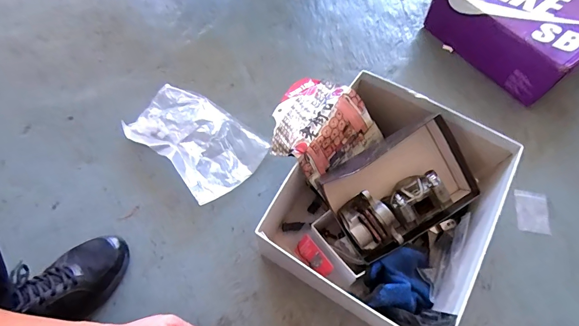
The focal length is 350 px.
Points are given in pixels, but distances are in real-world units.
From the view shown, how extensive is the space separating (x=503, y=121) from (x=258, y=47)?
0.57 metres

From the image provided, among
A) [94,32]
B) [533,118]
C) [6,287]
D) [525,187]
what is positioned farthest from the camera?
[94,32]

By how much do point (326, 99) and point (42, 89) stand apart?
66.5 cm

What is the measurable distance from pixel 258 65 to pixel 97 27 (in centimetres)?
40.2

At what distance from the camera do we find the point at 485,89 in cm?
79.4

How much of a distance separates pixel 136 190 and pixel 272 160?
26.8 centimetres

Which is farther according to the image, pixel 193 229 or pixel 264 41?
pixel 264 41

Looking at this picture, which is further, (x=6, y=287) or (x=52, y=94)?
(x=52, y=94)

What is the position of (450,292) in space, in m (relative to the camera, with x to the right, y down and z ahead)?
(0.231, 0.186, 0.503)

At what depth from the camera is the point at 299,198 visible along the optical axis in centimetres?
64.5

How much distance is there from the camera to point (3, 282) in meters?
0.45

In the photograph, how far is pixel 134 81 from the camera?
2.608 feet

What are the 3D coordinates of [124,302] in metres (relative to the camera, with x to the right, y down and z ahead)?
(-0.278, 0.235, 0.589)

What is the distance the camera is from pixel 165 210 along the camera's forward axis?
0.65m

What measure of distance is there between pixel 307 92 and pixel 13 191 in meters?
0.59

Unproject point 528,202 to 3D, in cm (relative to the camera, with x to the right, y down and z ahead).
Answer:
(45.5, 7.6, 66.6)

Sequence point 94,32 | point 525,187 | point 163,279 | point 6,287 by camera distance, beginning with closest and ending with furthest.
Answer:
point 6,287 → point 163,279 → point 525,187 → point 94,32

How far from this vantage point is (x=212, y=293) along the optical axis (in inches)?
23.59

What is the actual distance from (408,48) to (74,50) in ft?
2.64

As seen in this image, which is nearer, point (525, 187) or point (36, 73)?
point (525, 187)

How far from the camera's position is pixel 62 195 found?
26.44 inches

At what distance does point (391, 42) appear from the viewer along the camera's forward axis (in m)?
0.85

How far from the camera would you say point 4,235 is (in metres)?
0.63
